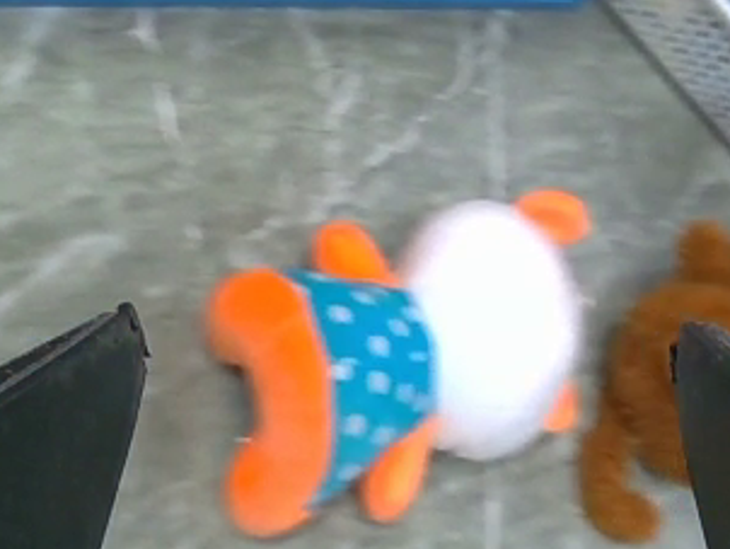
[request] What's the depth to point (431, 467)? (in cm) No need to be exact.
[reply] About 46 centimeters from the camera.
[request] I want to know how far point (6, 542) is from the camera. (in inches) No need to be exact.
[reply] The camera is 4 inches from point (6, 542).
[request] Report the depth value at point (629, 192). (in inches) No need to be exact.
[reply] About 24 inches.
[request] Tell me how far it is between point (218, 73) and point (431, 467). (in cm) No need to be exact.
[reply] Just about 22 centimeters.
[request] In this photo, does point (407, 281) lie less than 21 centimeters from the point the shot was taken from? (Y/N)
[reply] N
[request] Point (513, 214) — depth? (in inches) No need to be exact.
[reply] Depth: 17 inches.
